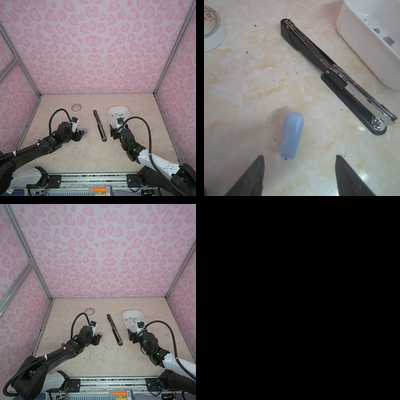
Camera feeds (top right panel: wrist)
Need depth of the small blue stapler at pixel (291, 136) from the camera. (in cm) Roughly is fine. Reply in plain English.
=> The small blue stapler at pixel (291, 136) sits about 15 cm away.
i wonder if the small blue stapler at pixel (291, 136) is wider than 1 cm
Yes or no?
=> yes
